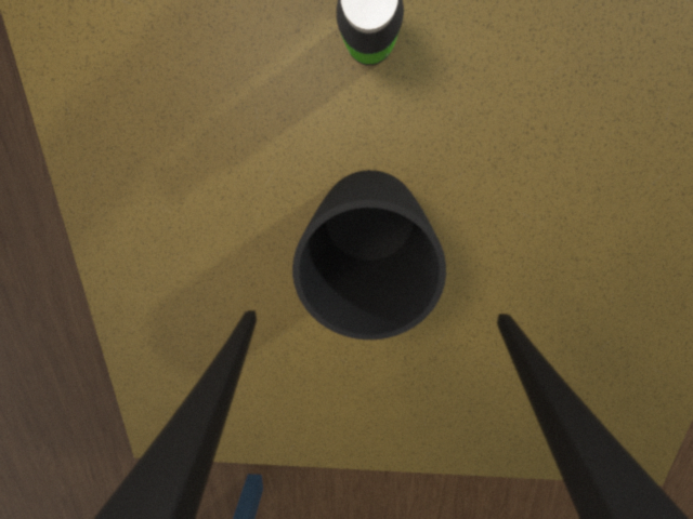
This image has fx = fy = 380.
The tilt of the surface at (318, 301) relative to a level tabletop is 90 degrees.
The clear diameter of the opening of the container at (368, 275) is 9.4 cm.
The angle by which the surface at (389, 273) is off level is 88 degrees.
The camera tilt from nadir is 23 degrees.
